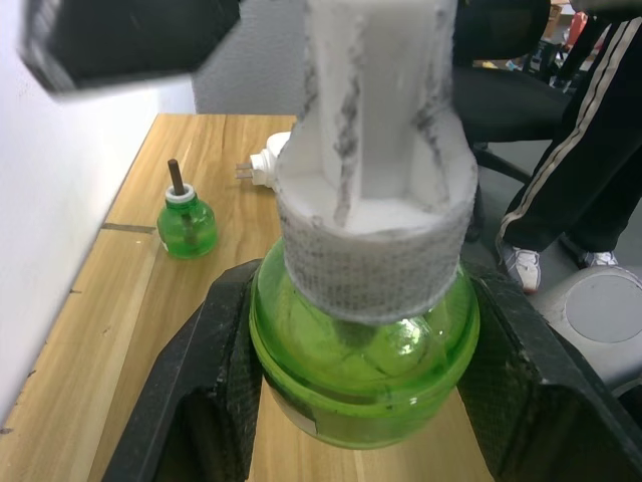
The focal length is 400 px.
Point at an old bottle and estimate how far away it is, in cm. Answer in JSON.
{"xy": [188, 224], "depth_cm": 30.5}
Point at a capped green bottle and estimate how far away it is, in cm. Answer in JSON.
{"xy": [363, 346], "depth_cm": 6.1}
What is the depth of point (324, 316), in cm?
6.1
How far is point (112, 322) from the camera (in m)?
0.291
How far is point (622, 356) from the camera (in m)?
0.280
